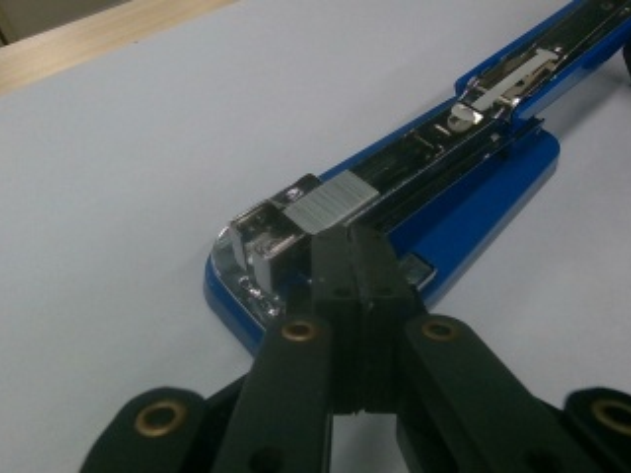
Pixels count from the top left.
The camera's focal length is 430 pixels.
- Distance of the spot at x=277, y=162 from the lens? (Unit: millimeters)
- about 169 millimeters
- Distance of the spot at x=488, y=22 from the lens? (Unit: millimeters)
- about 239 millimeters
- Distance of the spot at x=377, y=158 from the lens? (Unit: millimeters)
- about 123 millimeters
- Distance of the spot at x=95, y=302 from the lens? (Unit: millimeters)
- about 130 millimeters
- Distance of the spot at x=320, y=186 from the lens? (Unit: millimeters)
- about 98 millimeters
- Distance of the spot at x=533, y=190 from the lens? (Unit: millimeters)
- about 153 millimeters
